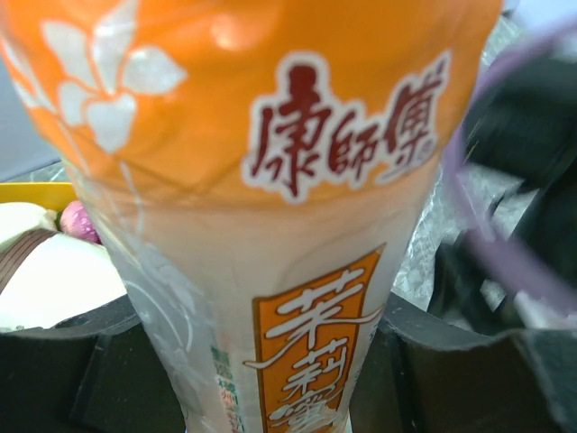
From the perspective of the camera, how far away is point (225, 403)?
80 millimetres

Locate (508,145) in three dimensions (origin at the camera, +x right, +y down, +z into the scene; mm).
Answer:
(121, -40, 190)

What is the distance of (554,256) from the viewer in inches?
8.43

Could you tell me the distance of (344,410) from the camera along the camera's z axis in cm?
10.2

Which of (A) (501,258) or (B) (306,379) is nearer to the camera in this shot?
(B) (306,379)

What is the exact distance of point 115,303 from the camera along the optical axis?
8.9 centimetres

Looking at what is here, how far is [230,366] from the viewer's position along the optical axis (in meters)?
0.07

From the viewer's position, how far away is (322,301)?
63 millimetres

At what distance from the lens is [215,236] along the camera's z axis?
5.1 centimetres

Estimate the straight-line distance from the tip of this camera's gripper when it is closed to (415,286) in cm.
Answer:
36.0

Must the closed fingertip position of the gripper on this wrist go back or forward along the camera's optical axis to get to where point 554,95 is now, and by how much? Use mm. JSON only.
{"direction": "forward", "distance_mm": 22}

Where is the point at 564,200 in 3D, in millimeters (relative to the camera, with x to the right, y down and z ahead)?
(164, -11, 206)

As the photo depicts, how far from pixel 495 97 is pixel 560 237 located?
0.10m

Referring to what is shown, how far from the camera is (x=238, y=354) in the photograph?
6.7 centimetres

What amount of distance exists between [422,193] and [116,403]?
0.07m

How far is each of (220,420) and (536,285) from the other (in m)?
0.22

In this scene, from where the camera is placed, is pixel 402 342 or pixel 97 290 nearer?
pixel 402 342

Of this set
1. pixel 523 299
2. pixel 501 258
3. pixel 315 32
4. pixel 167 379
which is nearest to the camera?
pixel 315 32

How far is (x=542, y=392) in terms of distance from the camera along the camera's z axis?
0.112 ft

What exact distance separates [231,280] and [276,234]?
0.44 inches

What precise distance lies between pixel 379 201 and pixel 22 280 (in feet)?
1.11

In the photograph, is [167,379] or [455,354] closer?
[455,354]

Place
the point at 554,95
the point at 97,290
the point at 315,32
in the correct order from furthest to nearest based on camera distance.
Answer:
the point at 97,290 → the point at 554,95 → the point at 315,32

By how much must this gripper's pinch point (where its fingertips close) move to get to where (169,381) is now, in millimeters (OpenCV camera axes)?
(-26, 26, -54)

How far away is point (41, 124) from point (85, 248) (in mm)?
332

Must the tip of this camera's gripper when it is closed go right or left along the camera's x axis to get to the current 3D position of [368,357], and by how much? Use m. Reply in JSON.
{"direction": "right", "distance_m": 0.026}

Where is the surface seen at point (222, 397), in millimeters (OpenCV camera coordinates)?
(-15, 40, 78)
